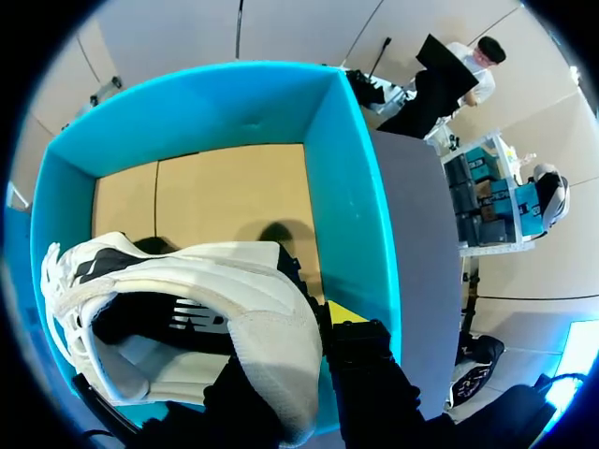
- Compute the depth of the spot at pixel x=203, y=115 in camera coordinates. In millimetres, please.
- about 155 mm
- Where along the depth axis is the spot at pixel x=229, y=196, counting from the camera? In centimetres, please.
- about 22.5 cm
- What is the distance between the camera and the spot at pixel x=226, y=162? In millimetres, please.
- about 227 mm
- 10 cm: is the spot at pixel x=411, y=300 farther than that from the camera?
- yes
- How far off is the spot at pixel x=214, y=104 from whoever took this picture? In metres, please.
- about 0.144 m
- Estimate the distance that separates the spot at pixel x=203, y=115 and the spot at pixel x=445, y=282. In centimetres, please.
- about 46.2 cm
